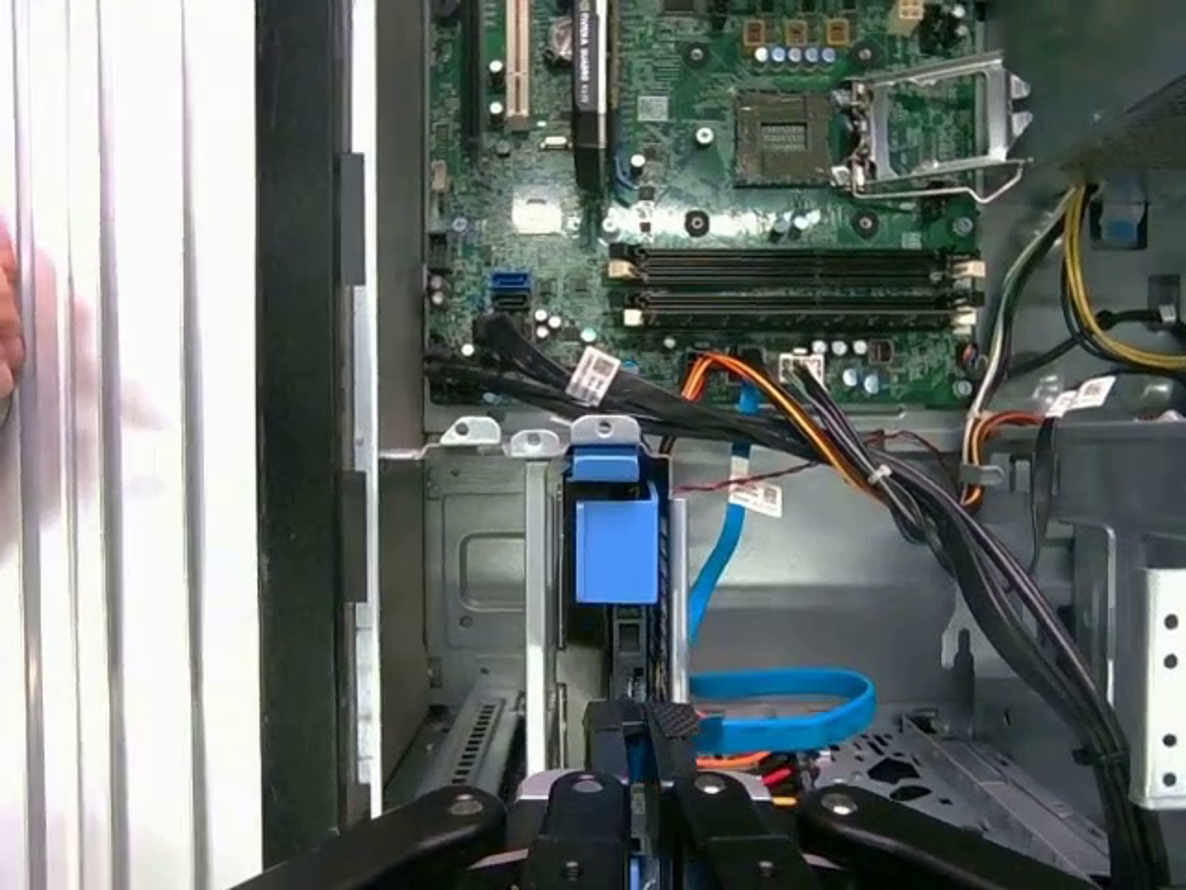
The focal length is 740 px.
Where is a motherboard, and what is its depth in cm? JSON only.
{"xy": [656, 167], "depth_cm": 32.9}
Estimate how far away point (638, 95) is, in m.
0.329
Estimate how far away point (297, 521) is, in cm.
17.2
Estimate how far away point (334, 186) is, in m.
0.172
